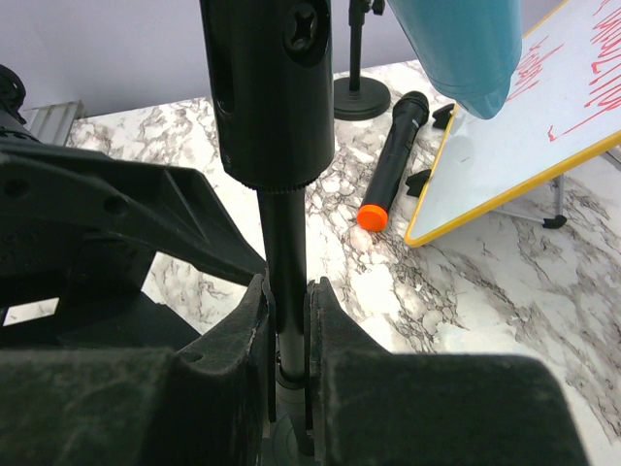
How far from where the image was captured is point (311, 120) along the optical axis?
74 mm

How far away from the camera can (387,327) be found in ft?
1.11

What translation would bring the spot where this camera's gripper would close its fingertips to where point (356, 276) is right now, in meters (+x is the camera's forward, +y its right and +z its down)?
(0.230, 0.049, 0.021)

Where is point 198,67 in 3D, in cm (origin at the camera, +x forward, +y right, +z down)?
(66.0, -20.1, -29.4)

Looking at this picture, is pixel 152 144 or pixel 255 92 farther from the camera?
pixel 152 144

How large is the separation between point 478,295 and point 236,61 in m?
0.35

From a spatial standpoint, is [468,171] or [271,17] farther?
[468,171]

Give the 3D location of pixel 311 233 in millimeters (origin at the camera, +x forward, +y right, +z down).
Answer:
(421, -2, -3)

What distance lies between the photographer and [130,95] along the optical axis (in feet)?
2.20

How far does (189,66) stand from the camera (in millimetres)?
656

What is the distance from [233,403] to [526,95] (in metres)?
0.41

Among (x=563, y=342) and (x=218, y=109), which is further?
(x=563, y=342)

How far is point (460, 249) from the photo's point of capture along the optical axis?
394 mm

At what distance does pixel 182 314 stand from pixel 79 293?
6.82 inches

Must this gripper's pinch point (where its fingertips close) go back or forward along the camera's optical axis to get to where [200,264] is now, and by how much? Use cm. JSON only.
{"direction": "forward", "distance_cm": 2.1}

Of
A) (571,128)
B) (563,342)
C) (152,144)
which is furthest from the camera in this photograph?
(152,144)

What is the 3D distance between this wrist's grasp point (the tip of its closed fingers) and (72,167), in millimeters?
101

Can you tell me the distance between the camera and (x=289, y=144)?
74mm

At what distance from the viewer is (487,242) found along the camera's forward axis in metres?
0.40

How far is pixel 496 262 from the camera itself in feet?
1.24

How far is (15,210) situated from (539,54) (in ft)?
1.58

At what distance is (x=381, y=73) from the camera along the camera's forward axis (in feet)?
2.17

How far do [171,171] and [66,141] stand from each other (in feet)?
1.67

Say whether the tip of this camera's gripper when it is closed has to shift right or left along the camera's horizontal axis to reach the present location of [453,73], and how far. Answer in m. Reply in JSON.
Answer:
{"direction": "right", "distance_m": 0.052}

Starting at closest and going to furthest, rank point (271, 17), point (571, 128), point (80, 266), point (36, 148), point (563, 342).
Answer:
point (271, 17) < point (36, 148) < point (80, 266) < point (571, 128) < point (563, 342)

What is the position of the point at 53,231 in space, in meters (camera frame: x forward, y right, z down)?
(0.167, -0.115, -0.002)

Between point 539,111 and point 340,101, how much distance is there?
31.5 centimetres
